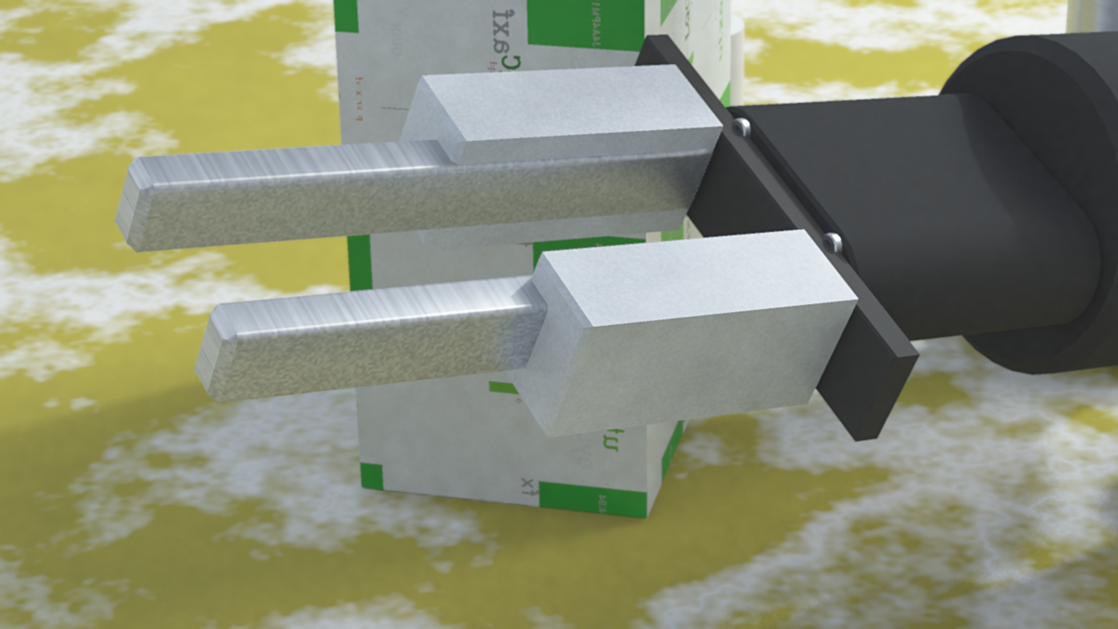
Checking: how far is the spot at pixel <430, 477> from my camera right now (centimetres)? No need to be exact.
Roughly 60 centimeters
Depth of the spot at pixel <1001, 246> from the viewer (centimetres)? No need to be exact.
Roughly 50 centimeters
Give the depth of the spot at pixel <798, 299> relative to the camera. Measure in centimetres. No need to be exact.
Roughly 46 centimeters
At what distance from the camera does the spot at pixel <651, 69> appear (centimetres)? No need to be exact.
Roughly 50 centimeters
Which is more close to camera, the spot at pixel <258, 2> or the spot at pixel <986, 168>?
The spot at pixel <986, 168>
